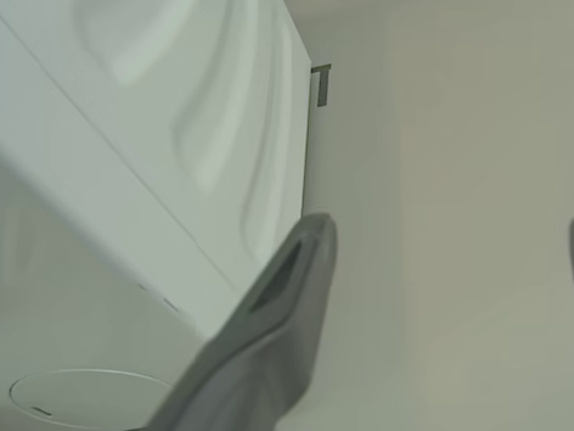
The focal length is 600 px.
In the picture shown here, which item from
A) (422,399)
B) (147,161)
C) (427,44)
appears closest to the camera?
(147,161)

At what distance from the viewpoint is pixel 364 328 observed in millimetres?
515

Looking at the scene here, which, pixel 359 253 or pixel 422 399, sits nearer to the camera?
pixel 422 399

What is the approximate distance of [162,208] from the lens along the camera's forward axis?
37.5 cm

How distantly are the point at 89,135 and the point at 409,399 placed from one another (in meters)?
0.288

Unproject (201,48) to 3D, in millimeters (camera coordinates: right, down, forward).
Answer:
(-63, -127, 480)

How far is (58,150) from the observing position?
305 mm

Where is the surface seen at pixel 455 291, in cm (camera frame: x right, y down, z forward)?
(14.1, 6.5, 50.0)

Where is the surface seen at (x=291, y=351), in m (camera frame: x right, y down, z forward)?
(0.000, 0.020, 0.089)

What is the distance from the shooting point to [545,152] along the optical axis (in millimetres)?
565

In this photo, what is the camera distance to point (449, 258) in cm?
52.6

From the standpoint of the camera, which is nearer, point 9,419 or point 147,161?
point 147,161

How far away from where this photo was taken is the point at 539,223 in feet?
1.676

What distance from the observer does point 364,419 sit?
457 millimetres

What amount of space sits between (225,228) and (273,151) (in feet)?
0.523

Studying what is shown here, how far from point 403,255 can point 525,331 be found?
143 mm

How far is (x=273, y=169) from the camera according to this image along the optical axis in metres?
0.575

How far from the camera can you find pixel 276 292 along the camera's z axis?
9.9 centimetres

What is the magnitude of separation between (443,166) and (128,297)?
36.9 centimetres

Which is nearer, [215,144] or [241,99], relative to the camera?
[215,144]

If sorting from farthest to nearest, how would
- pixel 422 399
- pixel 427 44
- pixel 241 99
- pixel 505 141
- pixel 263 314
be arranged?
pixel 427 44
pixel 505 141
pixel 241 99
pixel 422 399
pixel 263 314

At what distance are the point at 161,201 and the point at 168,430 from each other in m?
0.307

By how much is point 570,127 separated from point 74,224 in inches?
18.74
